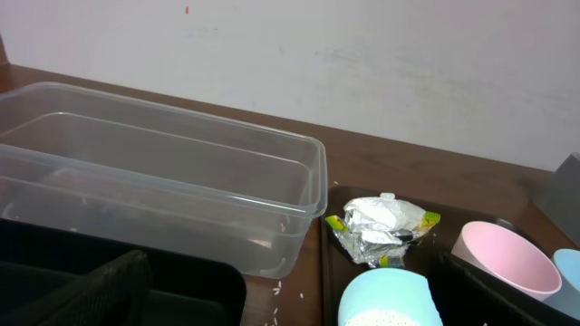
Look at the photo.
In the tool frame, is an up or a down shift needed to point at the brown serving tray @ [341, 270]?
down
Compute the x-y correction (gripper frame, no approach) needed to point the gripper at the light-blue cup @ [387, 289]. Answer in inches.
3.3 inches right, 5.4 inches down
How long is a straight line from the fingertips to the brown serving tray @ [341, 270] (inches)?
approximately 9.0 inches
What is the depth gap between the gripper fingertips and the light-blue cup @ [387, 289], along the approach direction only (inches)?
approximately 4.3 inches
